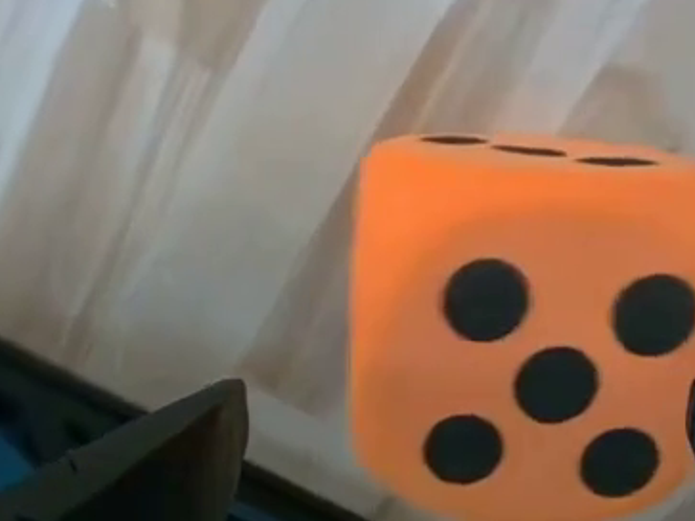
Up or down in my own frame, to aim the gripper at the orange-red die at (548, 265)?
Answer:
up
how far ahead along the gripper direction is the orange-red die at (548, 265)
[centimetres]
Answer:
1.1 centimetres
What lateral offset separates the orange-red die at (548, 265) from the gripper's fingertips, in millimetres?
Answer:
14 millimetres to the right
